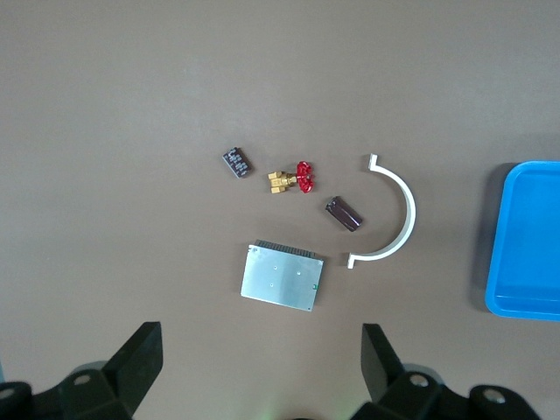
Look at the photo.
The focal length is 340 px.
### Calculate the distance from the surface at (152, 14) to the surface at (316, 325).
~61.5 cm

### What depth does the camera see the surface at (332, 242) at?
~60.5 cm

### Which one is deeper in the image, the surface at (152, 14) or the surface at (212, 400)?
the surface at (212, 400)

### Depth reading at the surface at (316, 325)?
~64.1 cm

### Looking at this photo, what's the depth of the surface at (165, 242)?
~63.8 cm

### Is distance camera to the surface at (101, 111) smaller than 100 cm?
yes

